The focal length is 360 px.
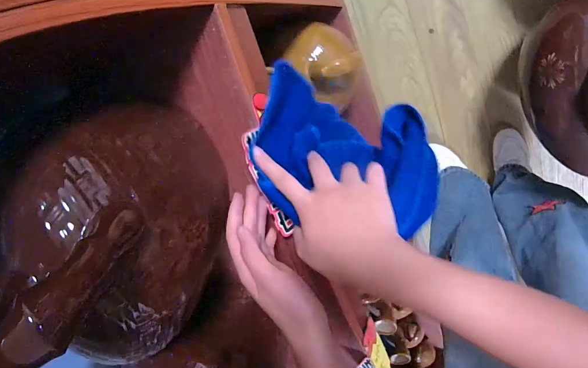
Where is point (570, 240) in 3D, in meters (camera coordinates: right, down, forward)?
(0.443, 0.093, 0.443)

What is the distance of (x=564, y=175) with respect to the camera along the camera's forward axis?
71.8 cm

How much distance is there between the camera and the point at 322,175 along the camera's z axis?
1.070ft

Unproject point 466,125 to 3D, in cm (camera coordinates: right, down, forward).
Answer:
(39.6, -14.1, 75.2)

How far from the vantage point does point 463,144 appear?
30.58 inches

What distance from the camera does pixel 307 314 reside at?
28.3 centimetres

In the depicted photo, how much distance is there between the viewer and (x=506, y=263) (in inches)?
21.96

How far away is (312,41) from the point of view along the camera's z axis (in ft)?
2.039

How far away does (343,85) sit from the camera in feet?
2.189

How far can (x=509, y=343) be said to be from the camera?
202 mm

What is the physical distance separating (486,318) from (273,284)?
0.554 feet

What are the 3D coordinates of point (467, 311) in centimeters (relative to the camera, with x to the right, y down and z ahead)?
(11.9, 9.1, 21.6)

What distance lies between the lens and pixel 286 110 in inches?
14.84
